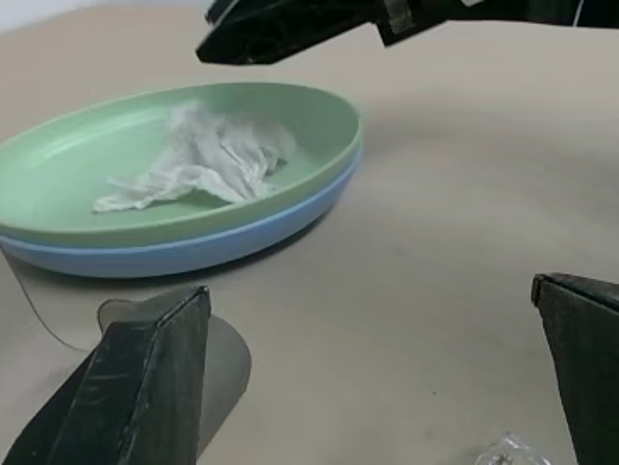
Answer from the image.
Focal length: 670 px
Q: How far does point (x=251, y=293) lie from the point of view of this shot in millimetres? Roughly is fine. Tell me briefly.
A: Around 262 millimetres.
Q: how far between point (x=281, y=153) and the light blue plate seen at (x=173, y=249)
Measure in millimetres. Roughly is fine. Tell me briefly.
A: The distance is about 110 millimetres.
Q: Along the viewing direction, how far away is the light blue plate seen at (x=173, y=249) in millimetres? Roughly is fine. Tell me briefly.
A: The light blue plate seen at (x=173, y=249) sits about 266 millimetres away.
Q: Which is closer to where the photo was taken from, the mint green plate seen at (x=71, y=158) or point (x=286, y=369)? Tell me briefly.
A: Point (x=286, y=369), it seems.
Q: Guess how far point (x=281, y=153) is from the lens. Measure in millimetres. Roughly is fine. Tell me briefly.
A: 356 millimetres.
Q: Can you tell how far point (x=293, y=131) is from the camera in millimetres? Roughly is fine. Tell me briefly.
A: About 373 millimetres from the camera.
